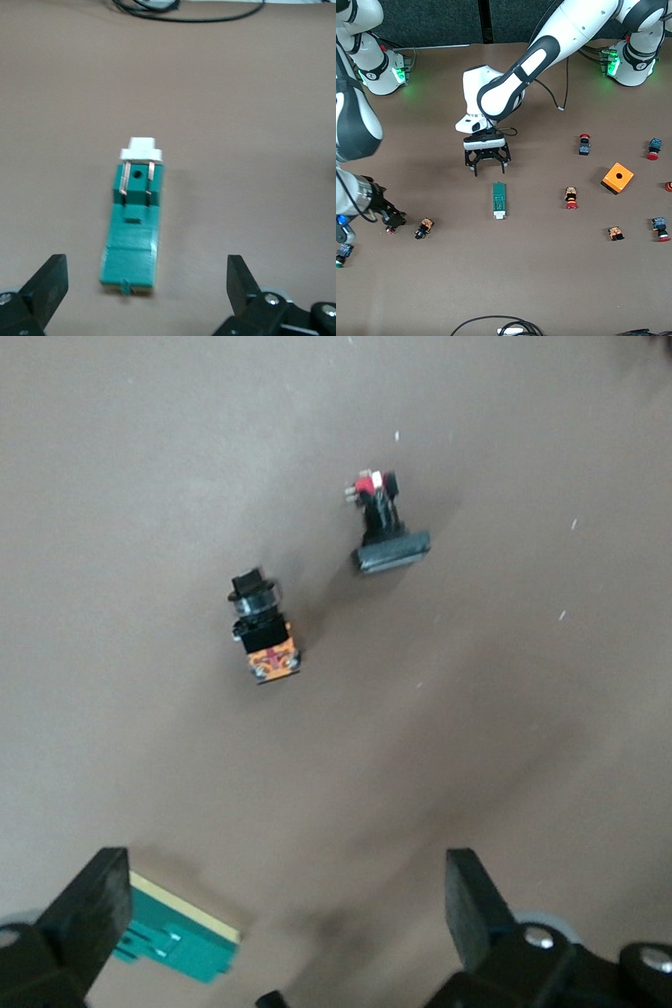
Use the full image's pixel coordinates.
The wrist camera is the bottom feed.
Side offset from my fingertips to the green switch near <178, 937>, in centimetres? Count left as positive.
+10.2

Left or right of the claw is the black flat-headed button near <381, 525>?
right

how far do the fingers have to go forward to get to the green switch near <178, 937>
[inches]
10.6

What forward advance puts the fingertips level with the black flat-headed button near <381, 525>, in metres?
0.216

